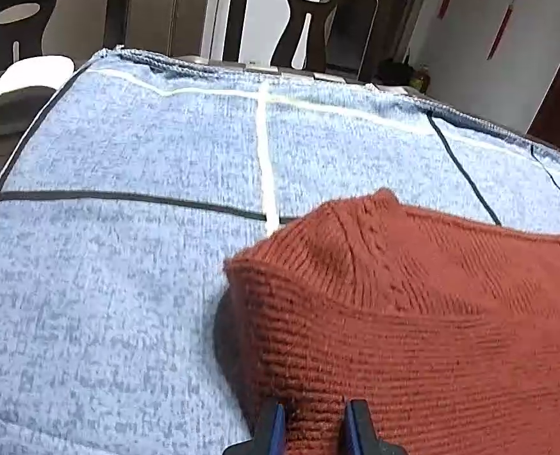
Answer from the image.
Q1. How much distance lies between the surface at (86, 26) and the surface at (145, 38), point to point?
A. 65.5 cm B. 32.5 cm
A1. B.

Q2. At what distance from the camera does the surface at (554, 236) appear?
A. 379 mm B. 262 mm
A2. B.

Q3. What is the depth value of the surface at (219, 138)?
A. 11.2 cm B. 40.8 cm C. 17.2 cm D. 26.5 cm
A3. D.

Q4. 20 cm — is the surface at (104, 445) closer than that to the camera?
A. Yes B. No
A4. A.

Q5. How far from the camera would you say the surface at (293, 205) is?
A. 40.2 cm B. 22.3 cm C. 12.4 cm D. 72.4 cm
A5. B.

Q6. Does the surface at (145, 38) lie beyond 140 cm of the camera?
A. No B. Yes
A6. A.

